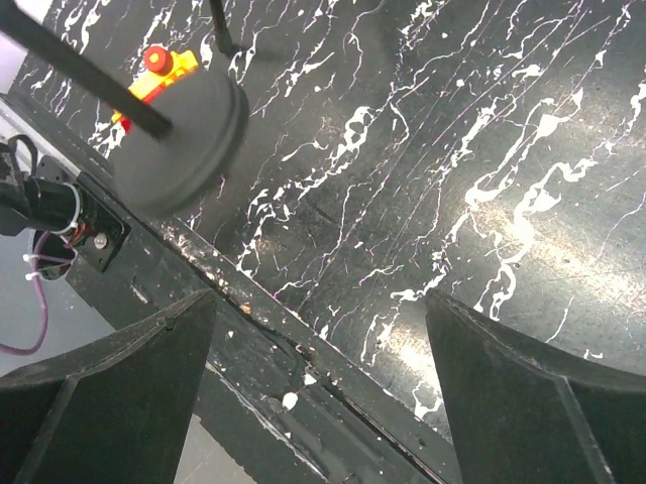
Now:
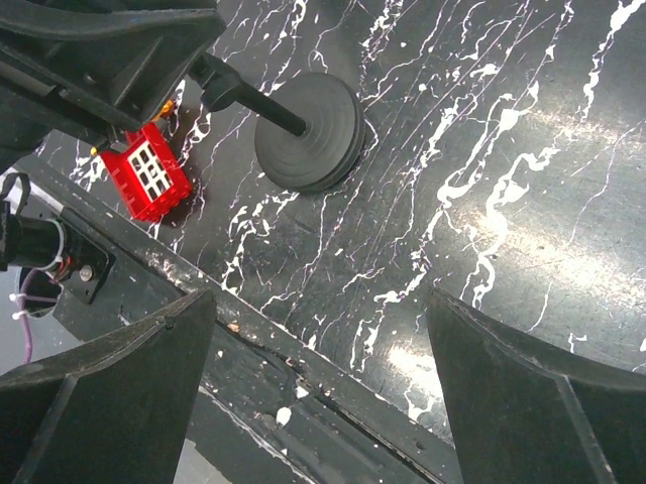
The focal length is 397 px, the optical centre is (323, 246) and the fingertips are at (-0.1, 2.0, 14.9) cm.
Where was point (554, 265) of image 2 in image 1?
[578, 280]
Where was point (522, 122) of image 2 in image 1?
[561, 130]
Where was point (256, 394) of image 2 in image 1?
[264, 377]
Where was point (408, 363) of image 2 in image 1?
[419, 362]
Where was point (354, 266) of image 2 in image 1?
[373, 261]
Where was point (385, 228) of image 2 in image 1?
[408, 225]
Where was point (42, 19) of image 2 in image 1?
out of view
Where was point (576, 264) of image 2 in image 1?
[601, 281]
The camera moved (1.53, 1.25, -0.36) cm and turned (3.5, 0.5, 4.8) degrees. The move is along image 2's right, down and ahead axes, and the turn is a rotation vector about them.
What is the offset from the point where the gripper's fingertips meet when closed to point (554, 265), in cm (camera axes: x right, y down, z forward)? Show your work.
Same point in image 1: (578, 280)
Lens distortion: small
With the camera's turn undone = (578, 280) rotated by (-3.5, -0.5, -4.8) degrees = (577, 283)
Shift in x = 577 − 554 = 23 px
Pixels from centre = 577 − 323 = 254 px
Depth = (focal length × move right − pixels from centre × move ahead) ÷ shift = (397 × 1.53 − 254 × (-0.36)) ÷ 23 = (607.41 − (-91.44)) ÷ 23 = 698.85 ÷ 23 = 30.4 cm
Right of the camera ≈ 17.9 cm
Down from the camera ≈ 1.5 cm
Offset = (right, down, depth) − fingertips = (17.9, 1.5, 30.4) − (-0.1, 2.0, 14.9) = (18.0, -0.5, 15.5) cm
Is that point where the fingertips would close? no
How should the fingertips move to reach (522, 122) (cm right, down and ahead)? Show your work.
Same point in image 1: (561, 130)
Lens distortion: small
With the camera's turn undone = (561, 130) rotated by (-3.5, -0.5, -4.8) degrees = (543, 138)
Shift in x = 543 − 522 = 21 px
Pixels from centre = 543 − 323 = 220 px
Depth = (focal length × move right − pixels from centre × move ahead) ÷ shift = (397 × 1.53 − 220 × (-0.36)) ÷ 21 = (607.41 − (-79.2)) ÷ 21 = 686.61 ÷ 21 = 32.7 cm
Right of the camera ≈ 16.6 cm
Down from the camera ≈ -10.3 cm
Offset = (right, down, depth) − fingertips = (16.6, -10.3, 32.7) − (-0.1, 2.0, 14.9) = (16.7, -12.3, 17.8) cm
Is that point where the fingertips would close? no
